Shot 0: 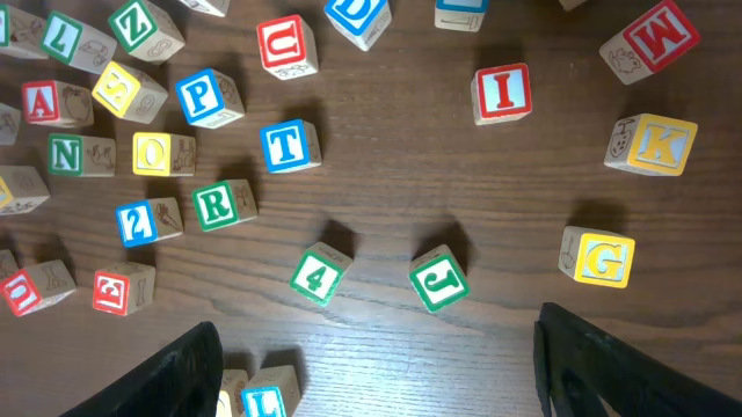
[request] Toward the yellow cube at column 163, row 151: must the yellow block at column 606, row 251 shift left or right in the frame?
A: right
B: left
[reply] B
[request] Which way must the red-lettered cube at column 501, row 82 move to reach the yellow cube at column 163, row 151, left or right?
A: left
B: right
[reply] A
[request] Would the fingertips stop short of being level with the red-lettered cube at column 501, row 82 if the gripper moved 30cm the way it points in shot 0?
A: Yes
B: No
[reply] B
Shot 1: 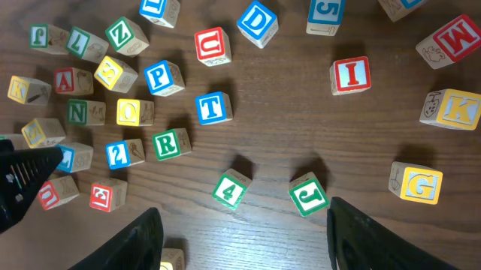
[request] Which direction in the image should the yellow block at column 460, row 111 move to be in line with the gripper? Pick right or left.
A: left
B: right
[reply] A
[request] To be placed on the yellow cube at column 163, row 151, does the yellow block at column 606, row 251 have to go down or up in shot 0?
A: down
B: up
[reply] B
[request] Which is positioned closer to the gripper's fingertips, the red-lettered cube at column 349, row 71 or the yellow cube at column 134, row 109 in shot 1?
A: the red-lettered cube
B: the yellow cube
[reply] A
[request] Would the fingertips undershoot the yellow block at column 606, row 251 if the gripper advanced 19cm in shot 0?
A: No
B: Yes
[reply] A
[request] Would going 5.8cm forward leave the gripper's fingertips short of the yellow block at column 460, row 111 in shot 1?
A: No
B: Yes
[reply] B
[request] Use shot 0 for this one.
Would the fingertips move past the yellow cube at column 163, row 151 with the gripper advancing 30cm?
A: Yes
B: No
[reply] A
